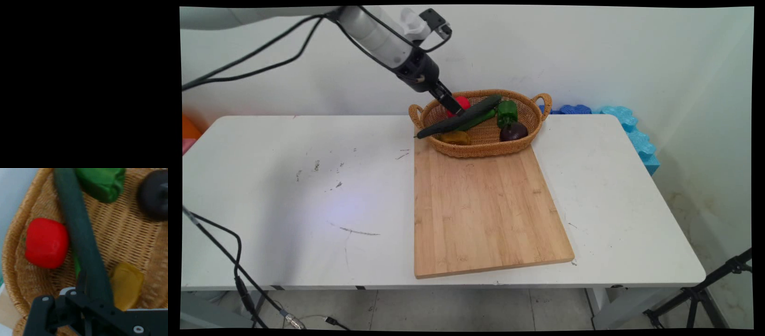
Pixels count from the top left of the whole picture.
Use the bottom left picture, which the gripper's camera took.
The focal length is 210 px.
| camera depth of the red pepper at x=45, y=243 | 31 centimeters. |
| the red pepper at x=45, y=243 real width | 6 centimeters. |
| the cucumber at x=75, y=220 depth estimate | 31 centimeters. |
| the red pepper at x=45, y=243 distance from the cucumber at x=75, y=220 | 6 centimeters. |
